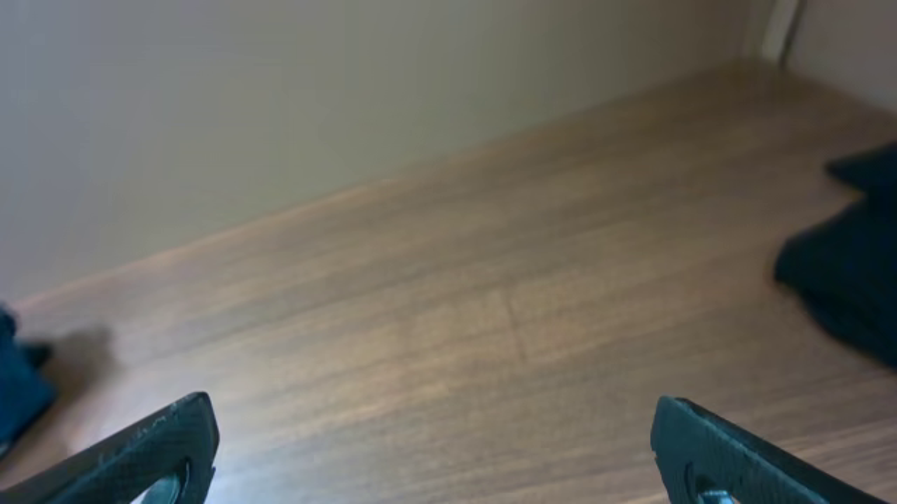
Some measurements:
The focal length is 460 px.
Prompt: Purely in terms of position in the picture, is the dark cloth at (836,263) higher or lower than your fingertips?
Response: higher

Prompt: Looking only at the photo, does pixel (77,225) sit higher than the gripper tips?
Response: yes

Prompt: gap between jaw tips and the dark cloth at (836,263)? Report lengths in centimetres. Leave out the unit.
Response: 43.2

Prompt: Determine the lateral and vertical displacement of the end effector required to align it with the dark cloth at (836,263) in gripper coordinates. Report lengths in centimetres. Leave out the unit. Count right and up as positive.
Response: (32.6, -9.5)

